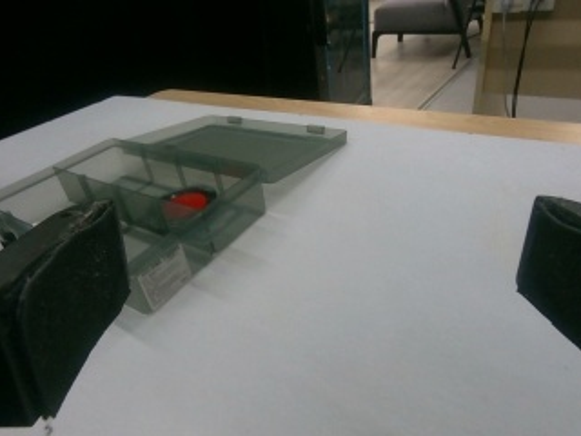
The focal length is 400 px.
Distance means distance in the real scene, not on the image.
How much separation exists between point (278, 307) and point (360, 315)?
4.9 cm

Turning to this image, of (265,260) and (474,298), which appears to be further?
(265,260)

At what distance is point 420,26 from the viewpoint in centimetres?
280.9

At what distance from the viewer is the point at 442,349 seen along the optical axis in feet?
0.623

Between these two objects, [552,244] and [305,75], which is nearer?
[552,244]

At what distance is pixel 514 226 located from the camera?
25.6 centimetres

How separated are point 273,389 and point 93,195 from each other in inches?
9.74

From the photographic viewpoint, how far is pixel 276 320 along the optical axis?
8.89 inches

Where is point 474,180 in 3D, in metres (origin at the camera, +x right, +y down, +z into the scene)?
(0.145, -0.029, 0.309)

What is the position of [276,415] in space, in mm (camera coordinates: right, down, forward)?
(-6, 88, 176)

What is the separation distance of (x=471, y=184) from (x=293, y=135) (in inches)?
8.01

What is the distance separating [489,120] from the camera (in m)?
0.452

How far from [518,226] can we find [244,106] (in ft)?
1.561

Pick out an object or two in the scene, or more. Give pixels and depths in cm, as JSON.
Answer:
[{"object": "small white label", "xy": [162, 273], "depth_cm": 24.3}]

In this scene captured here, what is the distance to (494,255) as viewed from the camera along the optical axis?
0.237 m

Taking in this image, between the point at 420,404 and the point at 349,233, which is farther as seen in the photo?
the point at 349,233

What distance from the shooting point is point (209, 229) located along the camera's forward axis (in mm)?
270

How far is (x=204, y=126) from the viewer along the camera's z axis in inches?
19.79
